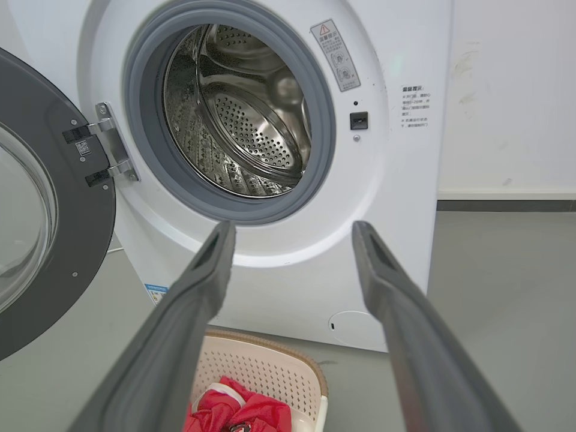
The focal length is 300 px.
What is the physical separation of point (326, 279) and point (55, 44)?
22.02 inches

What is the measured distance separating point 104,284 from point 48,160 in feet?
2.231

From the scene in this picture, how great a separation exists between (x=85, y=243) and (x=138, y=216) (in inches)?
4.40

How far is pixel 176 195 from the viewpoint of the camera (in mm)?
546

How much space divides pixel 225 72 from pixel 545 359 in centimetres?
94.3

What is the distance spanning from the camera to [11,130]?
38.4 centimetres

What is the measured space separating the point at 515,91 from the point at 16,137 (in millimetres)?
1084

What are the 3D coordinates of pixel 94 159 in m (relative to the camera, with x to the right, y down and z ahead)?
(-0.317, -0.093, 0.478)

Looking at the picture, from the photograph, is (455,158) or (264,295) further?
(455,158)

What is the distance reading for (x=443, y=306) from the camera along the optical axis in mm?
685

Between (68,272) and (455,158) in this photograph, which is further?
(455,158)

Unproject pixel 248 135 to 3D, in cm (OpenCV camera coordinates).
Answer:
(-11.3, -22.5, 82.3)

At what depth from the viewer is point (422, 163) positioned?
365 mm

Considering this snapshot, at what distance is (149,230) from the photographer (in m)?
0.587

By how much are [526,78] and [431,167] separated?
0.673m

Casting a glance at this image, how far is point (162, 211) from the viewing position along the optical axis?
0.573 m

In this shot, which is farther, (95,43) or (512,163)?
(512,163)

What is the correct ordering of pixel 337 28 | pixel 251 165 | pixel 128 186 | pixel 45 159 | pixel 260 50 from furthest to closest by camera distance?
pixel 251 165 > pixel 260 50 > pixel 128 186 > pixel 45 159 > pixel 337 28

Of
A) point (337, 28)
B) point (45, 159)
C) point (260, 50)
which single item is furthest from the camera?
point (260, 50)

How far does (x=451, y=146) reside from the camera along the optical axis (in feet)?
2.928

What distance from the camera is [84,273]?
492mm

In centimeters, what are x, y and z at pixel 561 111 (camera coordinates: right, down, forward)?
(73.8, -28.1, 77.4)

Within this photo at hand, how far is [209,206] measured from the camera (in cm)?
53.9
